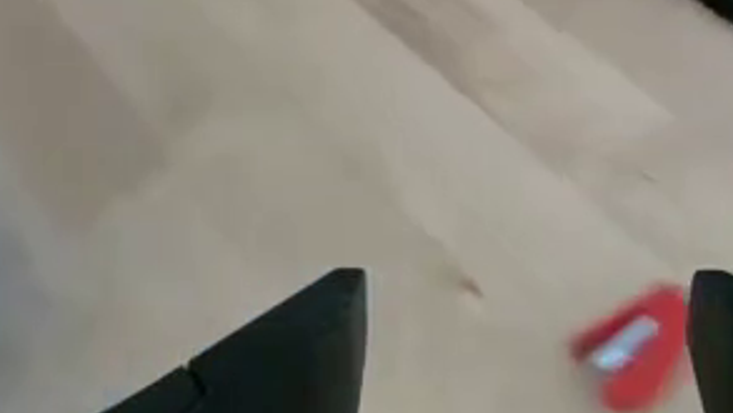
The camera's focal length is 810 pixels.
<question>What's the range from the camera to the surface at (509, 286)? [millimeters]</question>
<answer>Around 259 mm.</answer>
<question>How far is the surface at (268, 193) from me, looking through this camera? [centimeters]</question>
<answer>Depth: 29.3 cm.</answer>
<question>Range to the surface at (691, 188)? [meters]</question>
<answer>Roughly 0.263 m.</answer>
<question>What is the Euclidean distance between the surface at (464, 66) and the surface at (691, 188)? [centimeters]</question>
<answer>That's roughly 9.6 cm.</answer>
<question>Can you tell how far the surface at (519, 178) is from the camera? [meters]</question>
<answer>It's 0.277 m away.</answer>
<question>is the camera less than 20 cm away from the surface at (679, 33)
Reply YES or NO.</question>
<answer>NO</answer>
